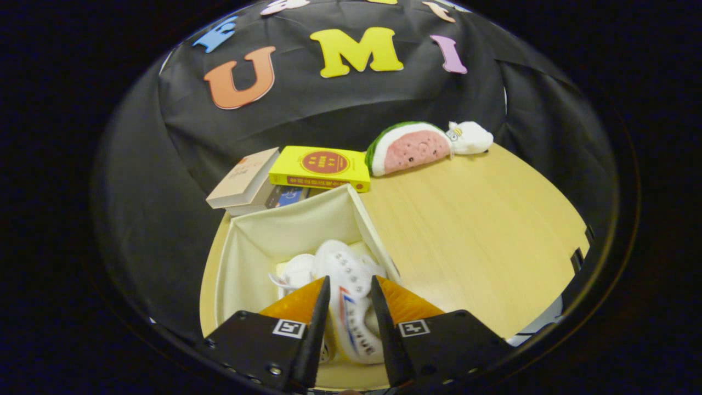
Q: From this vantage point, how far off is the tan book at <244, 179>, in meters? Tell me briefly.
A: That's 0.429 metres.
Q: From this vantage point, how far off is the dark book at <287, 195>, in meters? Tell me briefly.
A: That's 0.447 metres.
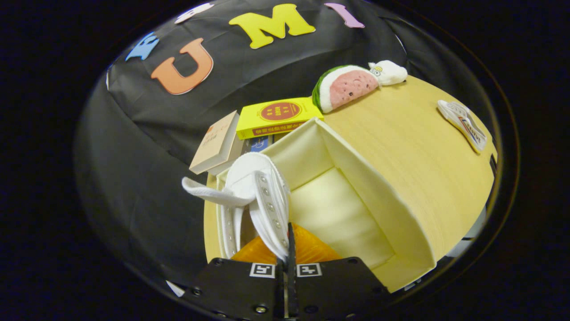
Q: From this vantage point, how far off is the box at <356, 195>, in meters? Tell me briefly.
A: That's 0.260 metres.
Q: From this vantage point, how far off is the surface at <251, 60>, in meters? Tell me briefly.
A: That's 0.476 metres.
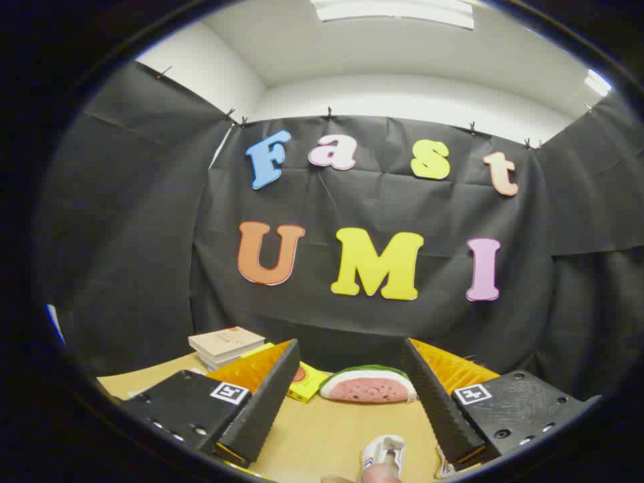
Q: From this vantage point, how far off is the black cloth wall at <380, 322>, in meters? Tell me briefly.
A: That's 0.791 metres.
Q: From this vantage point, how far off is the yellow booklet at <308, 382>, in meters? Tell me briefly.
A: That's 0.549 metres.
